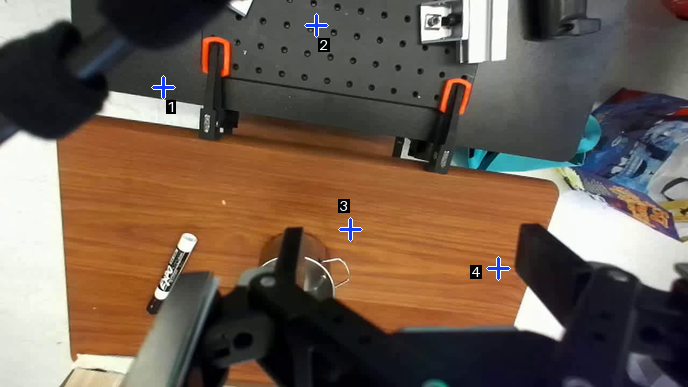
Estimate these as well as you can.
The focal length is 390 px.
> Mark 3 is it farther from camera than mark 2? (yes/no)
Yes.
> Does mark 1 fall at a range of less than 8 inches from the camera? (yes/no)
No.
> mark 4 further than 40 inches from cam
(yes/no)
No.
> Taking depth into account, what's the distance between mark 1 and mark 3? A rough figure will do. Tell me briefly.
11 inches or so.
